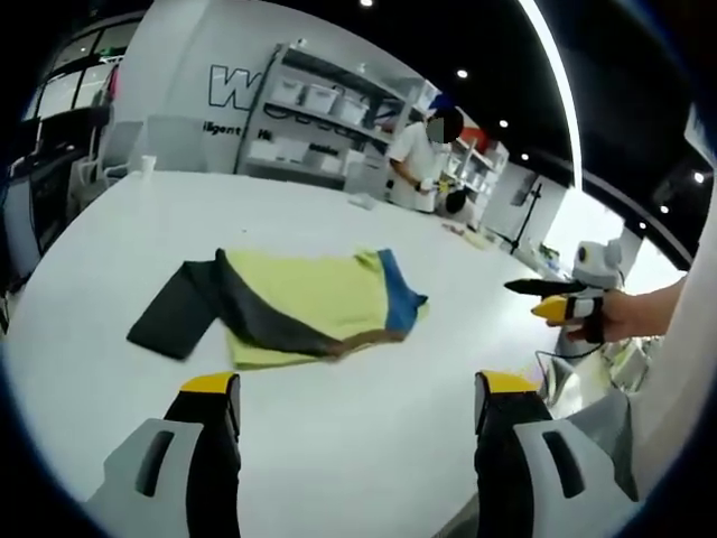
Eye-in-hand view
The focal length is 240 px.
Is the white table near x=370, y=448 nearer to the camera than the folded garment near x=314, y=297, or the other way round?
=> the white table
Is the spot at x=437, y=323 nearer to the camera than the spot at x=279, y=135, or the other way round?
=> the spot at x=437, y=323
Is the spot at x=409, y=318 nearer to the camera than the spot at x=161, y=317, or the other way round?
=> the spot at x=161, y=317
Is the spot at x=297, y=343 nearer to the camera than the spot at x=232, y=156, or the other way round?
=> the spot at x=297, y=343
